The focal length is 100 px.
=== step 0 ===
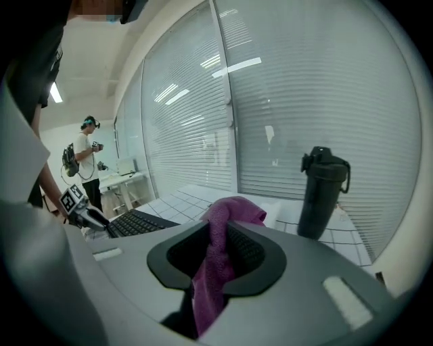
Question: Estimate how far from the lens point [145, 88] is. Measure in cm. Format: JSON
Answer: {"estimate_cm": 84}

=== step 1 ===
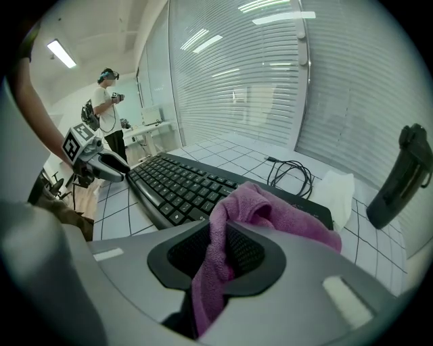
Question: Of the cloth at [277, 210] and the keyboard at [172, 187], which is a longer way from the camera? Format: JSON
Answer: {"estimate": "keyboard"}

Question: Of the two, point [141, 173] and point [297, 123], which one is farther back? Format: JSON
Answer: {"estimate": "point [297, 123]"}

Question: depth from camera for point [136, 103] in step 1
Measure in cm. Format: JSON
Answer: {"estimate_cm": 218}

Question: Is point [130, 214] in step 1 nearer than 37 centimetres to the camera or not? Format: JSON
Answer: {"estimate": true}

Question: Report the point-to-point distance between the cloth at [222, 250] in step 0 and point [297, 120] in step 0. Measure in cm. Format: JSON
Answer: {"estimate_cm": 46}

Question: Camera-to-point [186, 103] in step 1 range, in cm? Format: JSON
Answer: {"estimate_cm": 80}

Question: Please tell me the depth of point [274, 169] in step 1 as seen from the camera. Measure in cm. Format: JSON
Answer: {"estimate_cm": 25}

